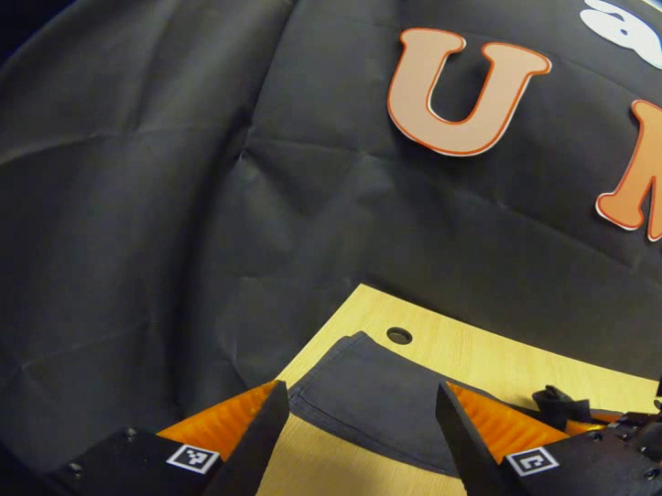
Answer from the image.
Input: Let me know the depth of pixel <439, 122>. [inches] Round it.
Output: about 20 inches
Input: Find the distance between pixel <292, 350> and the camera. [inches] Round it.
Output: about 33 inches
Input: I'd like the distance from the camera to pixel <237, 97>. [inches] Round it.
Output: about 20 inches
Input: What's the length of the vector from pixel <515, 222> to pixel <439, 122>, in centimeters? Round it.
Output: about 28 centimeters
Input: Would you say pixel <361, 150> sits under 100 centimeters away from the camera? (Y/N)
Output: Y
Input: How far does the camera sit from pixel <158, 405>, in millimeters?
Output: about 682 millimeters
